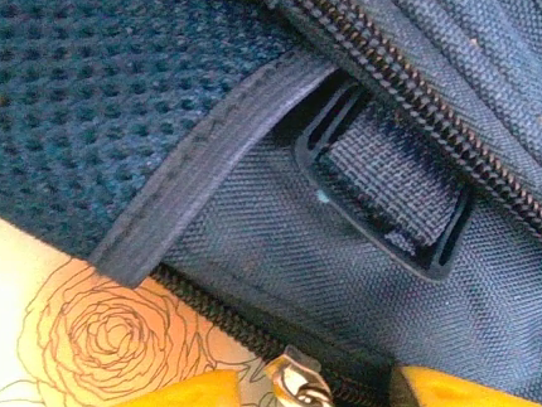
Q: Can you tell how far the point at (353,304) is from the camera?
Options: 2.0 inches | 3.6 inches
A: 3.6 inches
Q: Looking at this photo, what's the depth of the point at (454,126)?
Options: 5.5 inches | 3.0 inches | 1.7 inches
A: 3.0 inches
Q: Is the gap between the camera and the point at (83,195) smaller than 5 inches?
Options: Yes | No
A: Yes
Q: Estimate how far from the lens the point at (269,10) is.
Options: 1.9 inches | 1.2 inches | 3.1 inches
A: 3.1 inches
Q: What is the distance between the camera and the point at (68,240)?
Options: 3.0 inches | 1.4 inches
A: 3.0 inches
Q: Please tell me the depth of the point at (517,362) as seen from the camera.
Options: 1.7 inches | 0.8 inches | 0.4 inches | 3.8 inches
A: 3.8 inches
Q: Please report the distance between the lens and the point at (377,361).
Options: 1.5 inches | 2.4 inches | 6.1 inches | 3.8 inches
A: 3.8 inches
